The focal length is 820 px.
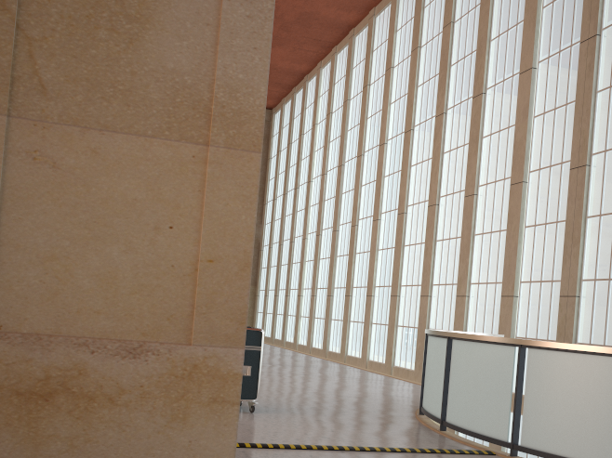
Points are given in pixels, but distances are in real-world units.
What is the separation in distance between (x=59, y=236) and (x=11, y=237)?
1.40 feet

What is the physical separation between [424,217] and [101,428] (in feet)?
83.1

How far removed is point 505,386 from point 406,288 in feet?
70.0

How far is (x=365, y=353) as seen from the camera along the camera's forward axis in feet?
122

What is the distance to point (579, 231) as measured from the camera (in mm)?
21445

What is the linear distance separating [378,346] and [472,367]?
75.6ft

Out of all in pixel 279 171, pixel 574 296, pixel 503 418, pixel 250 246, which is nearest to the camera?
pixel 250 246

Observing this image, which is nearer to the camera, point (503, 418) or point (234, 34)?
point (234, 34)

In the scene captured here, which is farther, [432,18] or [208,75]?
[432,18]

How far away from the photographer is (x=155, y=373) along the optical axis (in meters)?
8.39

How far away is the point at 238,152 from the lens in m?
8.78

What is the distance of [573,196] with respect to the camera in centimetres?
2198

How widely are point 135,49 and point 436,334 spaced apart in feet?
27.6

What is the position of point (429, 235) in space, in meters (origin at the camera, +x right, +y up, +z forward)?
(4.73, -0.24, 31.46)

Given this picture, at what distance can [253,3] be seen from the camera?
8.95 m

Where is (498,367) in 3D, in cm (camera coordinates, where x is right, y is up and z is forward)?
(297, -212, 1236)

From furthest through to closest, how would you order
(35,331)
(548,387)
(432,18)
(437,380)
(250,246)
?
(432,18), (437,380), (548,387), (250,246), (35,331)

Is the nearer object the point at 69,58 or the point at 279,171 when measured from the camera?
the point at 69,58

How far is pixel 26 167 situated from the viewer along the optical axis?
827 cm

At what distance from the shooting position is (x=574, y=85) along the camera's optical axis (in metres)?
23.0

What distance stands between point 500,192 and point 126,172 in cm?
1969

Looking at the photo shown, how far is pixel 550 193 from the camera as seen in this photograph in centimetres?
2346

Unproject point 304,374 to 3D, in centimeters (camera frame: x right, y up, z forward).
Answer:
(-5, -450, 2518)
